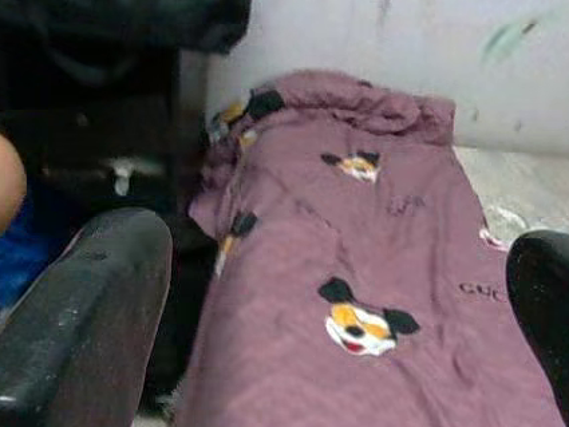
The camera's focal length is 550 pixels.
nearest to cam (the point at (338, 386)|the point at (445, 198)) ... the point at (338, 386)
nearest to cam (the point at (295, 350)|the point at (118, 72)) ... the point at (295, 350)
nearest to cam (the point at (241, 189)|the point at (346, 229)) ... the point at (346, 229)
